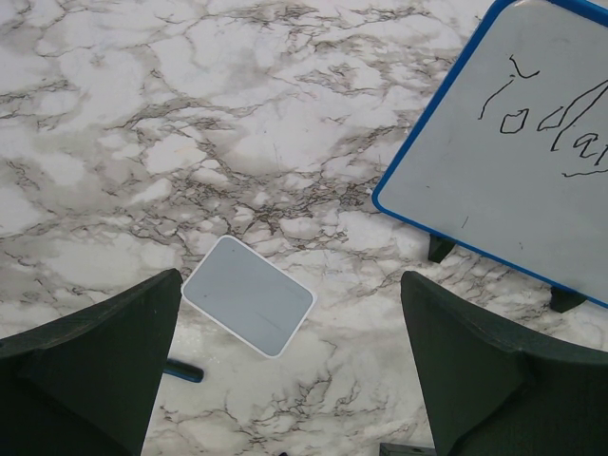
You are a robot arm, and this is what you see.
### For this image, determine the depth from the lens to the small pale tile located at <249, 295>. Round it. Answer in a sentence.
Measured from the camera, the small pale tile located at <249, 295> is 32 centimeters away.

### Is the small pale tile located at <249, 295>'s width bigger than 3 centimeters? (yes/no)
Yes.

